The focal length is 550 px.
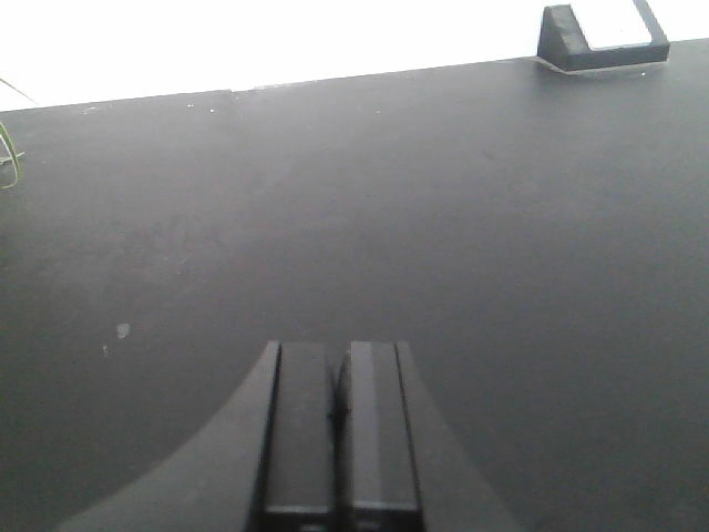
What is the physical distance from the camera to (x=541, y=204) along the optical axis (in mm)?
445

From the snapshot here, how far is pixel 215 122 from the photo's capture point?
0.71m

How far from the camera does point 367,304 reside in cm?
36.1

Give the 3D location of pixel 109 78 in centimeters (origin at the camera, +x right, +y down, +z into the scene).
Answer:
(-31.9, -22.4, 75.7)

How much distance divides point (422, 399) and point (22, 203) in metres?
0.56

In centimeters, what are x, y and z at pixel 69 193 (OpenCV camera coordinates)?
(-27.3, -4.8, 55.1)

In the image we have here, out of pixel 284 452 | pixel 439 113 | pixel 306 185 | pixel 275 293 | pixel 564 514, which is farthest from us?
pixel 439 113

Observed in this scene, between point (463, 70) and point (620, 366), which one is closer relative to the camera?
point (620, 366)

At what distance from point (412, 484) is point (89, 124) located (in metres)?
0.78

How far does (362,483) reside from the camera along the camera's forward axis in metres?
0.08

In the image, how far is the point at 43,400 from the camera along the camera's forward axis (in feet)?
1.02

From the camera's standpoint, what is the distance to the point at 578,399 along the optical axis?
0.911ft

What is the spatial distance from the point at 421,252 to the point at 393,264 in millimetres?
25

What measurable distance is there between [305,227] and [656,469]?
0.972ft

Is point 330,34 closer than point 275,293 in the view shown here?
No

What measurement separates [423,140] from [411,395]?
0.51m

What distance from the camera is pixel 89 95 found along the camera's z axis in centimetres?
76.6

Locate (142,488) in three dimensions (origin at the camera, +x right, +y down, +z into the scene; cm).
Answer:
(-2.6, 3.2, 7.1)

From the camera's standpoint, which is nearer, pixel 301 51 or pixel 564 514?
pixel 564 514

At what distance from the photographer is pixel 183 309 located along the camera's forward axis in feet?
1.22

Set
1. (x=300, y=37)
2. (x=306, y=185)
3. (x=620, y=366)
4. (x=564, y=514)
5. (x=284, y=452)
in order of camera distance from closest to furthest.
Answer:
(x=284, y=452)
(x=564, y=514)
(x=620, y=366)
(x=306, y=185)
(x=300, y=37)

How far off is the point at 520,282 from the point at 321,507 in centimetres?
31.3

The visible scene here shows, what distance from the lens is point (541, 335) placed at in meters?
0.32
